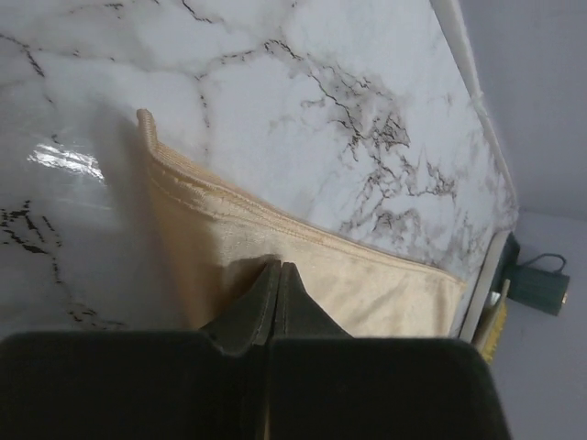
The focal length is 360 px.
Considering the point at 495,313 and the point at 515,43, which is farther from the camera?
the point at 495,313

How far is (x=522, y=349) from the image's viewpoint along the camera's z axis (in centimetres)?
76.8

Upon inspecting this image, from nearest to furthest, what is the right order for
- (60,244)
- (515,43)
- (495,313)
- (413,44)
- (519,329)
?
(60,244)
(413,44)
(515,43)
(495,313)
(519,329)

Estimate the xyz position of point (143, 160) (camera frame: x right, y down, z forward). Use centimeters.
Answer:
(-4.1, -1.7, 9.7)

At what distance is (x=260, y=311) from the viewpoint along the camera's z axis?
9.1 centimetres

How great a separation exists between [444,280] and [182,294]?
323 millimetres

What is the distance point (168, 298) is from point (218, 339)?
5.1cm

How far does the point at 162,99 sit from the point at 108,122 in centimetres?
1.6

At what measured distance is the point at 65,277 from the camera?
0.089 m

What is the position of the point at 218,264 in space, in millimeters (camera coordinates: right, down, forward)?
(-27, 14, 125)

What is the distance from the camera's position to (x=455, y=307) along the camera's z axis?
1.503 ft

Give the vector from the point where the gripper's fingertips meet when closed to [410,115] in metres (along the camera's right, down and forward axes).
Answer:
(0.076, -0.084, 0.068)

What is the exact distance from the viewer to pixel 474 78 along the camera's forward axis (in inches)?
11.56

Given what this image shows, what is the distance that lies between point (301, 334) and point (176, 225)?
55 millimetres

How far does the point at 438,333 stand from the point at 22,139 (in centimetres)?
42.7

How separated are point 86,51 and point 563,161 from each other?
54.8 cm

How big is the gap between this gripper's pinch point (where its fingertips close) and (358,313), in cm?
10.0

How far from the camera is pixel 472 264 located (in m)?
0.501

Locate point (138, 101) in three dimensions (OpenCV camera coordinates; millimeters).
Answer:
(-41, -32, 91)

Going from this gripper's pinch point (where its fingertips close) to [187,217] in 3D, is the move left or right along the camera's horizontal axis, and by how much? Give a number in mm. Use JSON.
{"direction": "left", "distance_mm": 27}

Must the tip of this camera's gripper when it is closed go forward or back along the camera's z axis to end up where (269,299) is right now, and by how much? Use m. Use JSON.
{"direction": "back", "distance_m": 0.049}

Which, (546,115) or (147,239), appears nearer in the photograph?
(147,239)

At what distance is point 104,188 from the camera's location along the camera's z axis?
0.091 m

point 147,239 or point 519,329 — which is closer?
point 147,239

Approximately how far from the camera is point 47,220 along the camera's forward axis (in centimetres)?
8.3

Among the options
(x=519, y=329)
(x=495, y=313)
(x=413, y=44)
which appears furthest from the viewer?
(x=519, y=329)

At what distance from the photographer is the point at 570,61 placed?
0.887 feet
